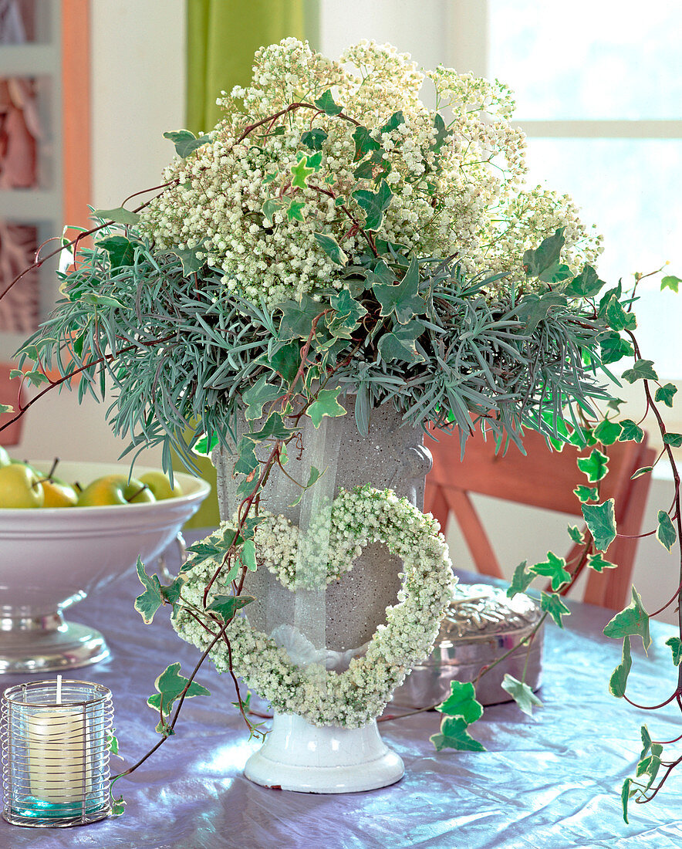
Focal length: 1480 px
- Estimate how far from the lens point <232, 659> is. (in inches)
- 39.5 inches
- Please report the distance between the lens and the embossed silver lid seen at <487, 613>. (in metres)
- 1.213 metres
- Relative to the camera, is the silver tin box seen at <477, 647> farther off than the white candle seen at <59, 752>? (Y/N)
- Y
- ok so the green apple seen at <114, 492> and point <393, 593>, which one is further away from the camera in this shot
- the green apple seen at <114, 492>
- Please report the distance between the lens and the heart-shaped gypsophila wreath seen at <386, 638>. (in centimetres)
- 99.3 centimetres
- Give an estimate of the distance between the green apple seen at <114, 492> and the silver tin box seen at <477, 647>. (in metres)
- 0.372 metres
